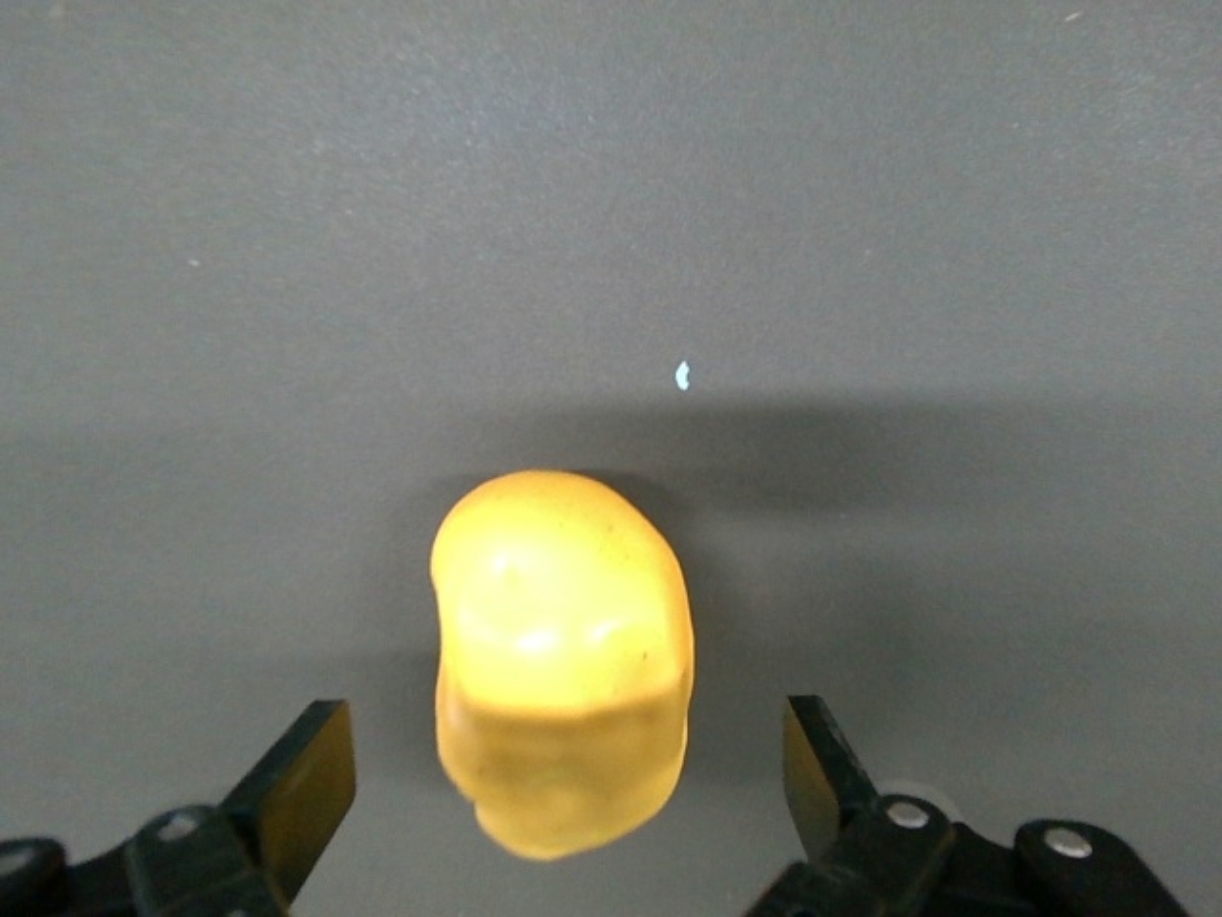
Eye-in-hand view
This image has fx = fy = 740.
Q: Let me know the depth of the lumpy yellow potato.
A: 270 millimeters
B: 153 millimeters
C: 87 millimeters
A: B
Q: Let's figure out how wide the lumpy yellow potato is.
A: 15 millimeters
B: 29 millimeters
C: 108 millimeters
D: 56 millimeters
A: D
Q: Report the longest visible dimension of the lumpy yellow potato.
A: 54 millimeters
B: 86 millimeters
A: B
